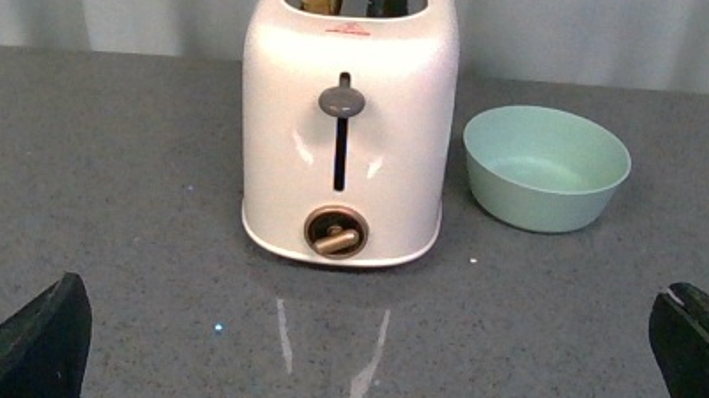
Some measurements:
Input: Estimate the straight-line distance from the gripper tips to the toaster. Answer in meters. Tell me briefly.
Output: 0.270 m in a straight line.
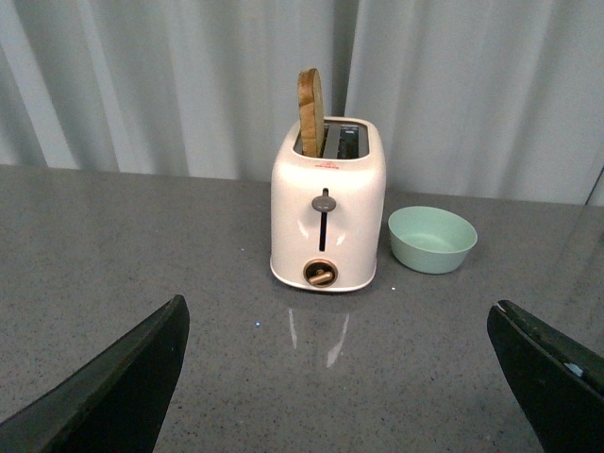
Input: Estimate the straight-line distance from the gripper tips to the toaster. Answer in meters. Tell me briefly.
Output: 0.275 m in a straight line.
